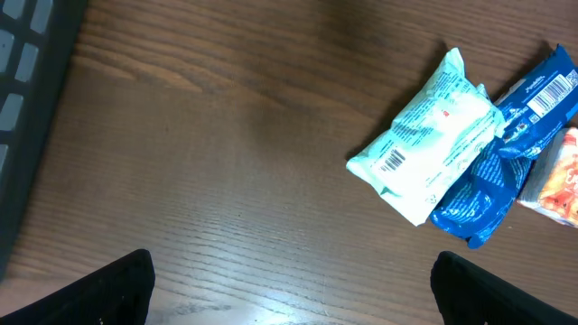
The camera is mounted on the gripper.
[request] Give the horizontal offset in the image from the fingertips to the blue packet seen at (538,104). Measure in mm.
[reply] right: 204
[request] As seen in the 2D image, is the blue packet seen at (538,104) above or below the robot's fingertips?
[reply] above
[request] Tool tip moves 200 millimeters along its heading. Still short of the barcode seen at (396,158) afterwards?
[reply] no
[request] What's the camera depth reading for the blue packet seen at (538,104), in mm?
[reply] 239
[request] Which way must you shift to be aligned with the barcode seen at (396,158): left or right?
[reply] right
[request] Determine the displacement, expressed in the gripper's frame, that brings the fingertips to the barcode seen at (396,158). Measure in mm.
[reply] right: 86, down: 30, forward: 147
